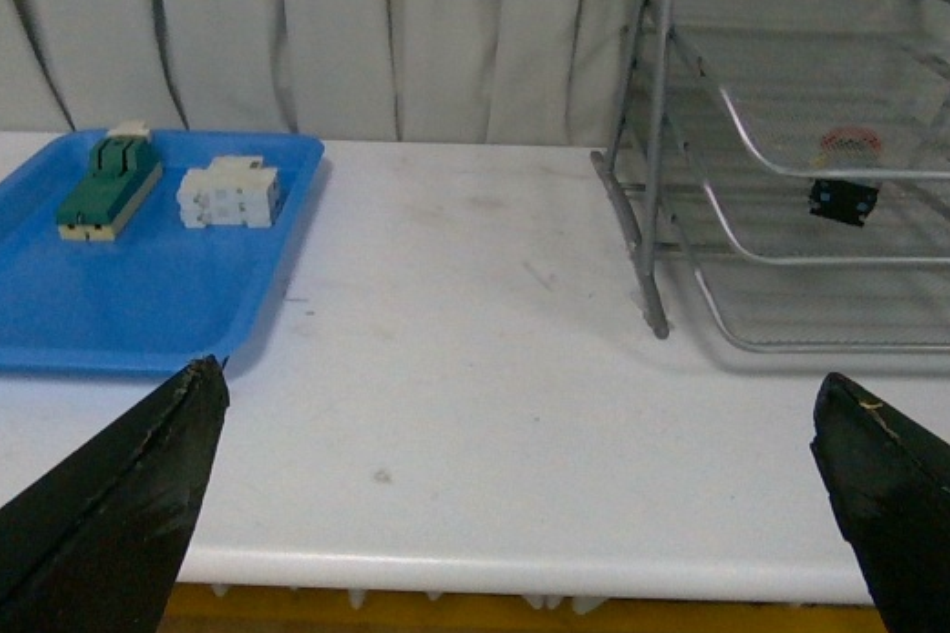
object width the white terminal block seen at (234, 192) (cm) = 8.4
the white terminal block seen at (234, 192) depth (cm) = 60.5
